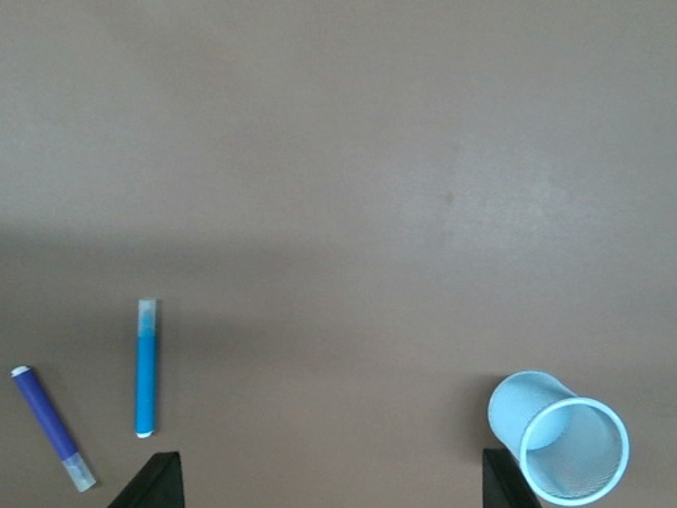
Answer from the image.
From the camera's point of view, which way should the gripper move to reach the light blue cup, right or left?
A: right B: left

A

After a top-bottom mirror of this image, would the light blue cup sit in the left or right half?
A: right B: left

A

